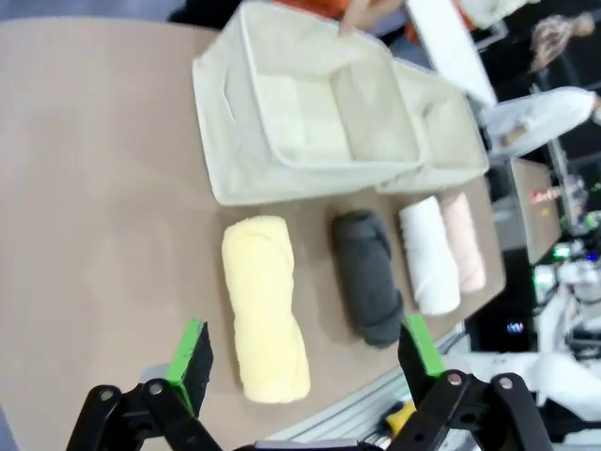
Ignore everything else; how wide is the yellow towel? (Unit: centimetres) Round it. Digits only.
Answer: 6
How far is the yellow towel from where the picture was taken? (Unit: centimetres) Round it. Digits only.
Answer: 36
